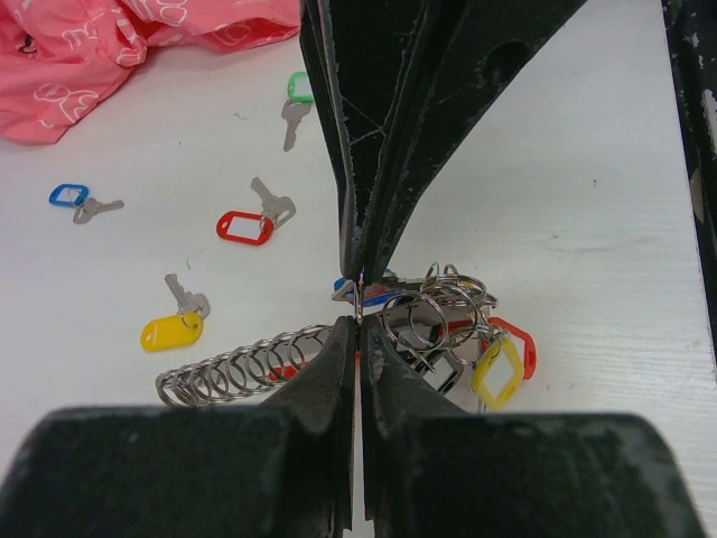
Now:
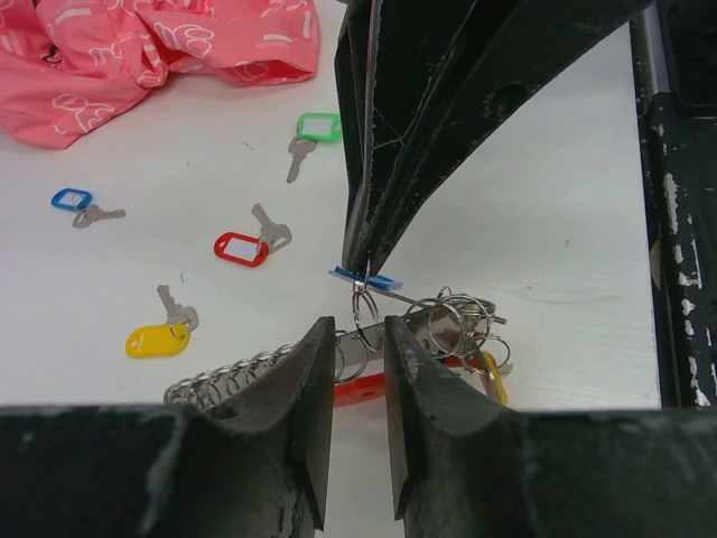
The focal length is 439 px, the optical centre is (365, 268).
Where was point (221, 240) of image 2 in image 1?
[223, 220]
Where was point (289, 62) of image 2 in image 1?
[272, 18]
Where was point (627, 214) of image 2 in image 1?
[661, 142]
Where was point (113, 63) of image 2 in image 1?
[88, 44]
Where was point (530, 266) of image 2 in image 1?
[555, 212]
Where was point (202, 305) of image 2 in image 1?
[211, 291]
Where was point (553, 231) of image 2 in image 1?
[578, 171]
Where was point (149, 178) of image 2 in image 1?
[143, 164]
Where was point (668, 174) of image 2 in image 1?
[706, 90]
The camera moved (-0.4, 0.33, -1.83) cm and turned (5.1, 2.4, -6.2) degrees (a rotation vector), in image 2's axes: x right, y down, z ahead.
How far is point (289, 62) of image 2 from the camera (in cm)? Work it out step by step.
Match in image 1: (272, 18)
Lens distortion: small
Without the rotation = (272, 18) rotated by (-5.1, -2.4, 6.2) degrees = (282, 56)
Parallax in x = 282 - 289 = -7 px, too small to triangulate
Estimated depth ≈ 39.7 cm
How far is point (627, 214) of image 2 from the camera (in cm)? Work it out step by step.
Match in image 1: (661, 142)
Lens distortion: small
Without the rotation = (661, 142) rotated by (-5.1, -2.4, 6.2) degrees = (639, 216)
Parallax in x = 639 - 627 = 12 px
Pixels from centre = 639 - 365 = 274 px
Depth = (focal length × move right - pixels from centre × move ahead) / parallax = (439 × (-0.4) - 274 × (-1.83)) / 12 = (-175.6 - (-501.42)) / 12 = 325.82 / 12 = 27.2 cm
